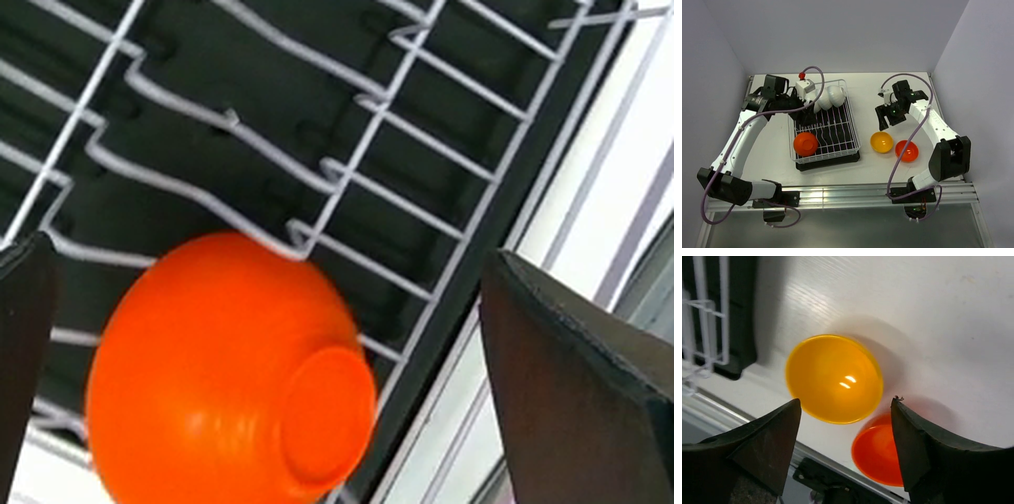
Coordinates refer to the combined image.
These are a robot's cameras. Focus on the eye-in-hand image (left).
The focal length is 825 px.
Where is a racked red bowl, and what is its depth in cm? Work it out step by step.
Position in the image: (229, 393)
Endpoints: (86, 441), (360, 338)
Apparent span = √((360 − 86)² + (441 − 338)²) = 293 px
Actual span ≈ 9.6 cm
Depth = focal length × actual span / apparent span = 825 × 9.6 / 293 = 27.0 cm
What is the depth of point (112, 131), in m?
0.359
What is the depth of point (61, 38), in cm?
35.1
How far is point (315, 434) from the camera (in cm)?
26.6
